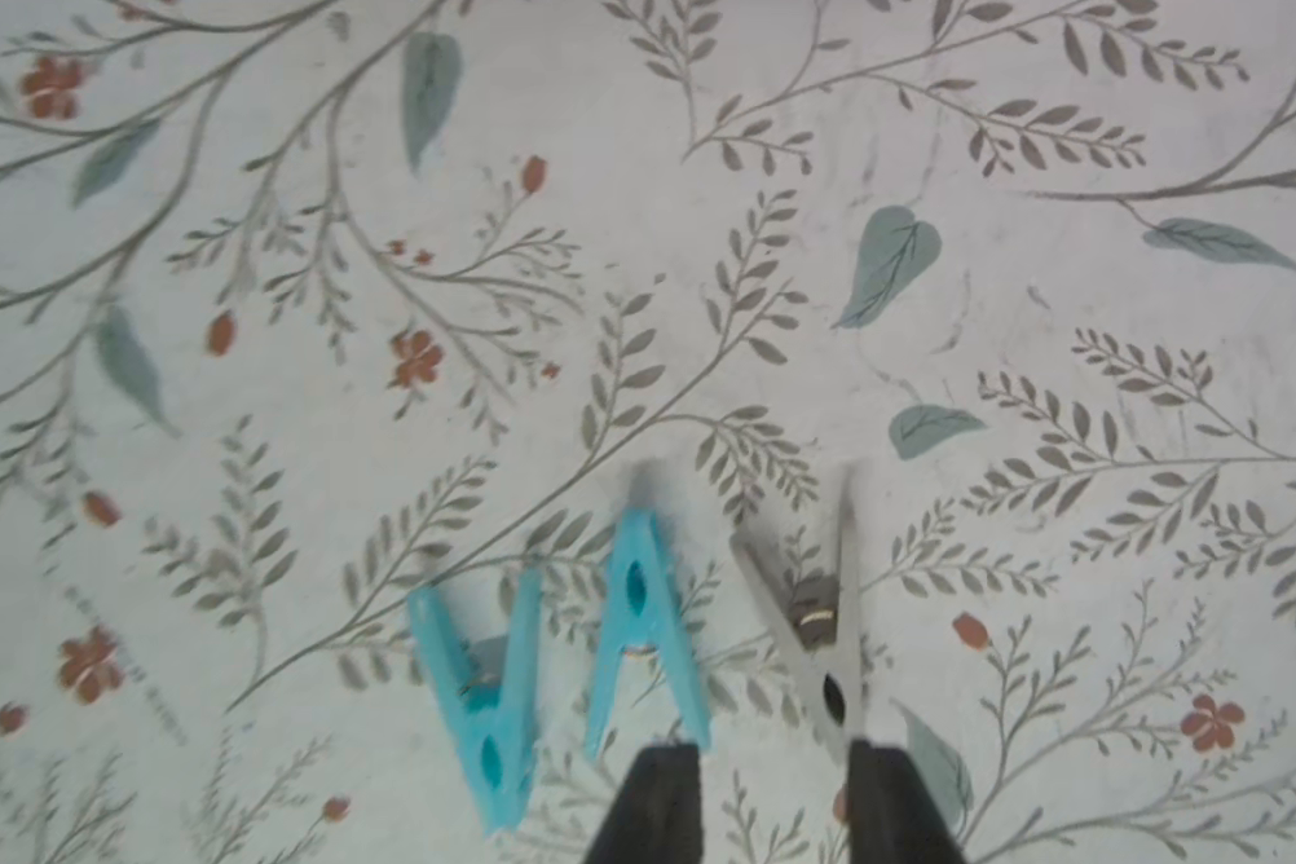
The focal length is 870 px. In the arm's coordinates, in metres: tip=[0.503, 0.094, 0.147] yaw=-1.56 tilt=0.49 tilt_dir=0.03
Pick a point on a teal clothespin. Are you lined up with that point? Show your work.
Teal clothespin: at (490, 708)
Spot straight below the gripper: (781, 538)
Error right in the picture: about -0.068 m
Error up in the picture: about -0.035 m
Picture right, in the arm's axes = (cos(yaw), sin(yaw)) = (cos(-1.56), sin(-1.56)) = (0.011, -1.000)
Picture up, in the arm's axes = (-sin(yaw), cos(yaw)) = (1.000, 0.011)
Move = error right * picture right + error up * picture up = -0.068 * (0.011, -1.000) + (-0.035) * (1.000, 0.011) = (-0.036, 0.068) m
Target = tip + move = (0.503, 0.094) + (-0.036, 0.068) = (0.467, 0.162) m
Distance to move = sqrt((-0.036)^2 + 0.068^2) = 0.077 m
Lined up (within 0.02 m)? 0.077 >= 0.02, so no
